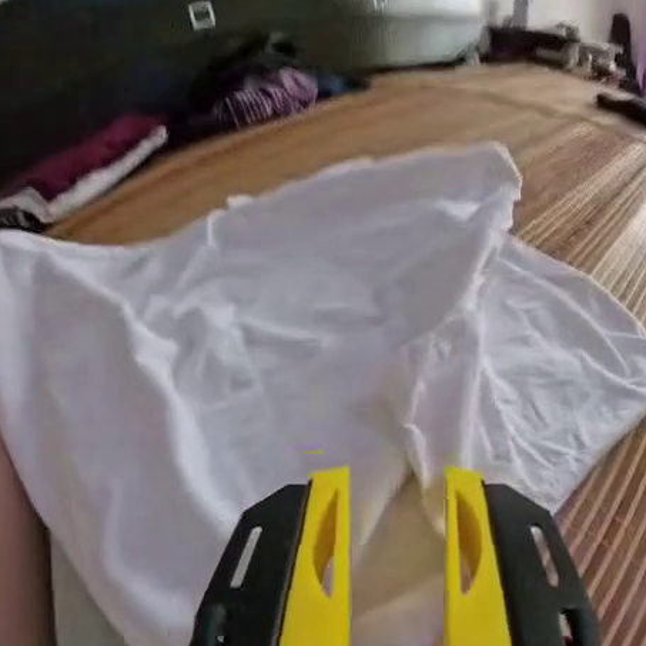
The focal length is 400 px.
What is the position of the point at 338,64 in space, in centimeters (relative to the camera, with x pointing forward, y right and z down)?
(161.0, 2.2, -112.2)

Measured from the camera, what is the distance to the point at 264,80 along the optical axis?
42.26 inches

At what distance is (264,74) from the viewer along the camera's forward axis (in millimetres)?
1089

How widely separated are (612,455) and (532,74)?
77.05 inches

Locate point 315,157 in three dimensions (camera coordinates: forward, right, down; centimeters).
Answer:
(76.0, -2.1, -31.6)

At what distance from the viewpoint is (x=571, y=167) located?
0.645 m

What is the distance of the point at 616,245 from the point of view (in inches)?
17.67

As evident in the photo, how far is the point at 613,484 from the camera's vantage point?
225 millimetres

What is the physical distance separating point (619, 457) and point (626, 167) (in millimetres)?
716

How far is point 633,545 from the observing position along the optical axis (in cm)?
18.9

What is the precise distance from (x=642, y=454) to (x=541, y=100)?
124.2 centimetres

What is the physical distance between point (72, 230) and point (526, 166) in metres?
0.858

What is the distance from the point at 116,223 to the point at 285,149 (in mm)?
360

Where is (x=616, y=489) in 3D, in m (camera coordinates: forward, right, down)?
(0.222, 0.212, 0.112)

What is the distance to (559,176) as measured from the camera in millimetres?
615

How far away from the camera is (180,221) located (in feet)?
2.106

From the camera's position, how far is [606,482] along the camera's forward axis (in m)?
0.227
